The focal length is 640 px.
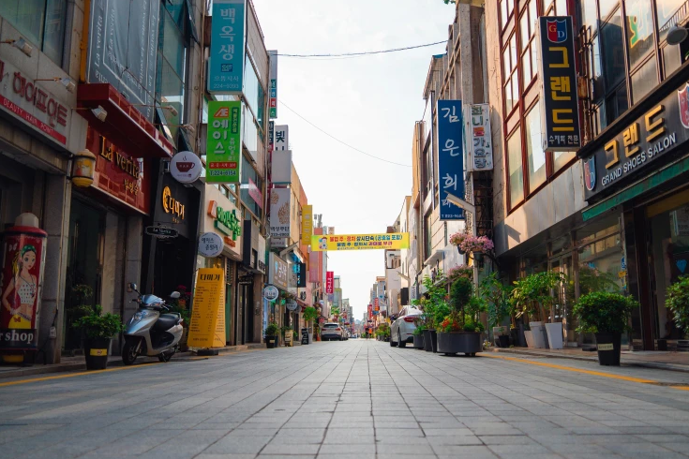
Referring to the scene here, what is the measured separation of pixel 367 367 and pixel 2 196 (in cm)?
709

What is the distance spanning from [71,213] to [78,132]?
7.71 ft

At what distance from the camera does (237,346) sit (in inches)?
968

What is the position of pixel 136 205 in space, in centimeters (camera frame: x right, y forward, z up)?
(-506, 1560, 58)

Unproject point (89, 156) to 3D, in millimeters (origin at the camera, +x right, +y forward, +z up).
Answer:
(-4729, 11894, 1348)

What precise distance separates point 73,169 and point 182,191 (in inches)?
295

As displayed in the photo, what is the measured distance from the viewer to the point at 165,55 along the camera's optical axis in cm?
1852

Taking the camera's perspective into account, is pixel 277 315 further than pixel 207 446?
Yes

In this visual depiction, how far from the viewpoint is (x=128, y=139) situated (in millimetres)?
14791

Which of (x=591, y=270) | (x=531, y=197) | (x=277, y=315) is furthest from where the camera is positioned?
(x=277, y=315)

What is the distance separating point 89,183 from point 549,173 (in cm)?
1275

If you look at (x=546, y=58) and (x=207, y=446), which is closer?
(x=207, y=446)

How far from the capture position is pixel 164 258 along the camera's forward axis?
19711mm

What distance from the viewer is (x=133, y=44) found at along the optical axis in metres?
14.9

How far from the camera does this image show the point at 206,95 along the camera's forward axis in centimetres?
2261

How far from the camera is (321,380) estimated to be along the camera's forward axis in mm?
8578

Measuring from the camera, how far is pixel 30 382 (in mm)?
7976

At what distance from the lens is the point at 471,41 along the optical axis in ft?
99.2

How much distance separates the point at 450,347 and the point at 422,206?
37.4 m

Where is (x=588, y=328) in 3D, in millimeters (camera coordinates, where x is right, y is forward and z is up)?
(4036, 10560, -1638)

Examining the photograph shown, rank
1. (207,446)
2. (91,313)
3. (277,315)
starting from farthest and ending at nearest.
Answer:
(277,315) > (91,313) > (207,446)

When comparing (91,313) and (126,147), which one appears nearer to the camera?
(91,313)

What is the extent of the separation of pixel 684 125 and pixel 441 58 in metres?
34.7
